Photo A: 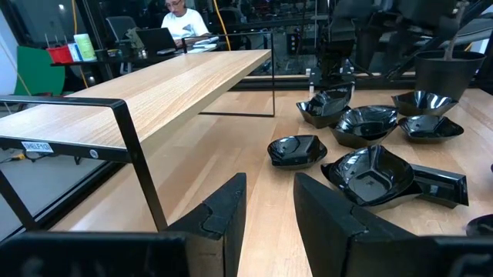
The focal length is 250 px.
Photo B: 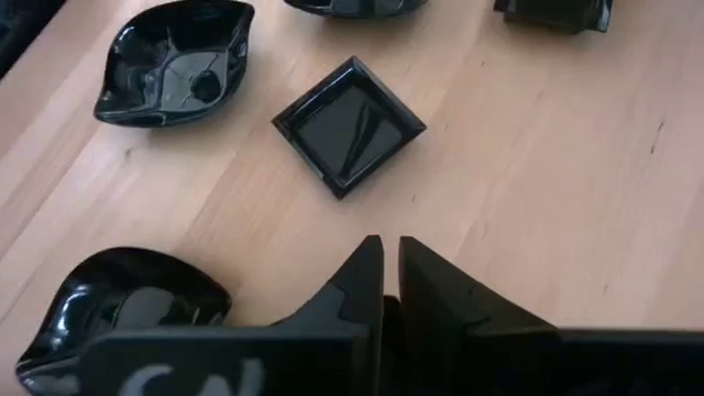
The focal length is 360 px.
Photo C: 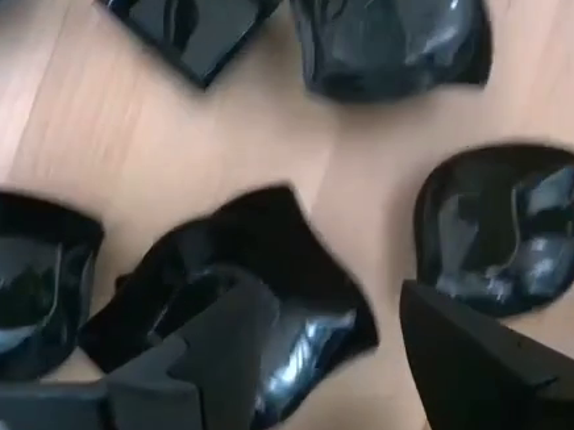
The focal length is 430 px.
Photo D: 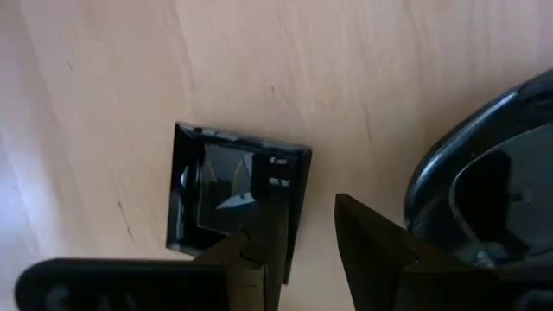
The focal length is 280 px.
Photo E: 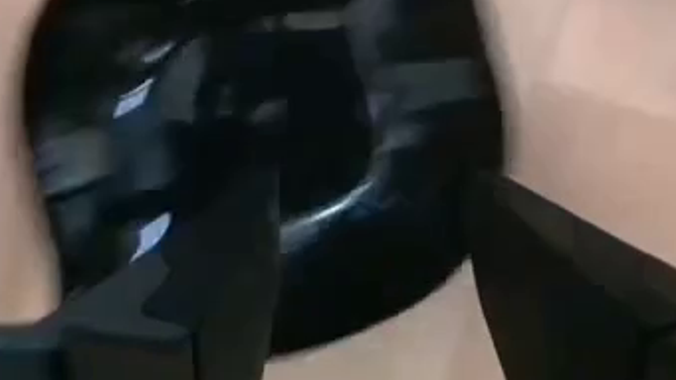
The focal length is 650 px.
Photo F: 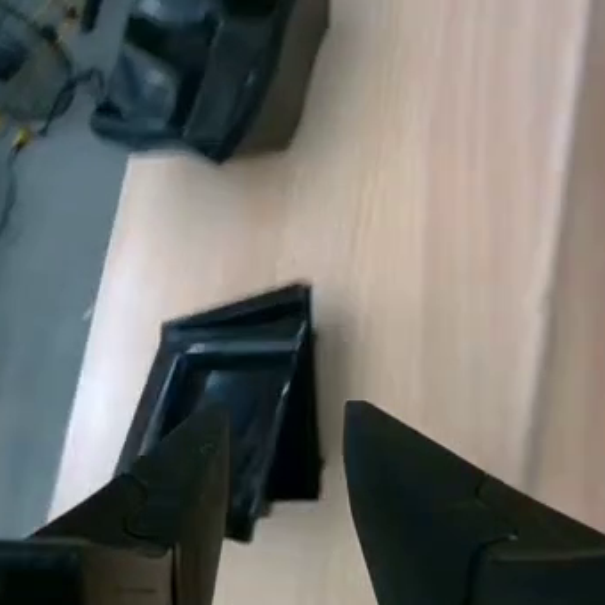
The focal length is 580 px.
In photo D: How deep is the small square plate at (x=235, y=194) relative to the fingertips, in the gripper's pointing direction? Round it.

1 inch.

